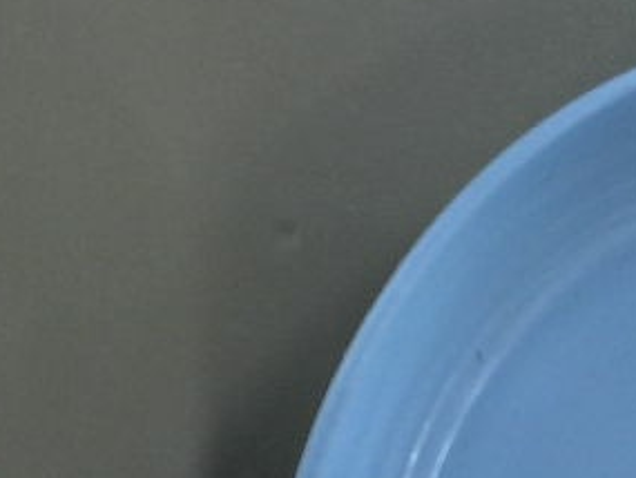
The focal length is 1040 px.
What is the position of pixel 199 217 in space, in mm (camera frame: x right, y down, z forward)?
(-19, -3, 171)

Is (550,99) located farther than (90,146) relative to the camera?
Yes

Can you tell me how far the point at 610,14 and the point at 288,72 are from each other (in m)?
0.06

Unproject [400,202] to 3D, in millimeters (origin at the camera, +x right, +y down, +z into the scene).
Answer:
(14, -6, 179)

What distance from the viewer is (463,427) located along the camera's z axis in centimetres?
17.1

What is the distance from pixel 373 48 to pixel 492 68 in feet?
0.07

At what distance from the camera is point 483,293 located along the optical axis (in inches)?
6.65

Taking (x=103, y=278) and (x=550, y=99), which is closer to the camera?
(x=103, y=278)

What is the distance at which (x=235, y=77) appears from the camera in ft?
0.57

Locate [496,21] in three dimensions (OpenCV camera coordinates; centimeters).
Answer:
(3.2, -3.9, 18.5)

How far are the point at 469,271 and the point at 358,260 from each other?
20 mm

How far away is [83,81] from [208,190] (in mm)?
27

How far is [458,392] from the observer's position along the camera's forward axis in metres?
0.17

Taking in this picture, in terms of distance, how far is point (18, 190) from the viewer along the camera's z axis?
164 millimetres

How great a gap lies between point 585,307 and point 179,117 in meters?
0.07

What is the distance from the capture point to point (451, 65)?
0.600 feet

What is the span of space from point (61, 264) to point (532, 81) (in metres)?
0.09

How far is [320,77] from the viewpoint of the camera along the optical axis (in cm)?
17.7

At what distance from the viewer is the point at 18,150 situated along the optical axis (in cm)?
16.4

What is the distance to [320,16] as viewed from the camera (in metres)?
0.18
